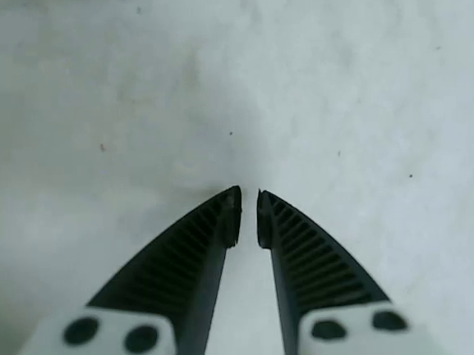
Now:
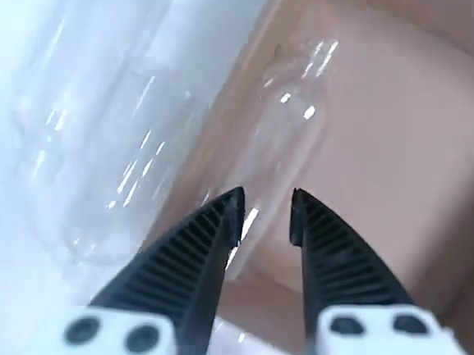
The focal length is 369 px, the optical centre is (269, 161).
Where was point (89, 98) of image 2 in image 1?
out of view
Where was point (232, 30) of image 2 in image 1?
out of view
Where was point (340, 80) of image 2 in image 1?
out of view
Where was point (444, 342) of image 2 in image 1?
on the gripper
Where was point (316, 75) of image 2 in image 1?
out of view
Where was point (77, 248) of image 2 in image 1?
out of view
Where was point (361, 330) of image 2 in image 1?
on the gripper
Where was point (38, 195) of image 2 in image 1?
out of view
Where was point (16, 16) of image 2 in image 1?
out of view
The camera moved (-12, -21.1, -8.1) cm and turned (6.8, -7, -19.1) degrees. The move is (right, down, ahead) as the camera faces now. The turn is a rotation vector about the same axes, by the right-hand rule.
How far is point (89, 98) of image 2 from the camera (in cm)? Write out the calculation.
Same point in image 1: out of view, so can't triangulate
Depth by eye ≈ 18.8 cm
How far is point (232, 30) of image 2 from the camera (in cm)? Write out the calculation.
Same point in image 1: out of view, so can't triangulate
Depth by eye ≈ 18.1 cm
